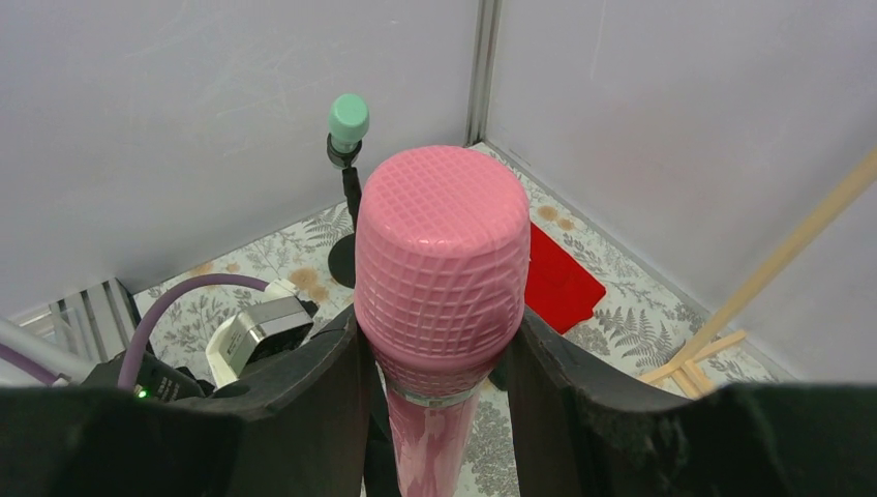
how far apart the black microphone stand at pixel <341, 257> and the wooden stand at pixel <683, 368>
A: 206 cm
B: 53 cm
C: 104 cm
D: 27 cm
B
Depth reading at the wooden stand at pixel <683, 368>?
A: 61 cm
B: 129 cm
A
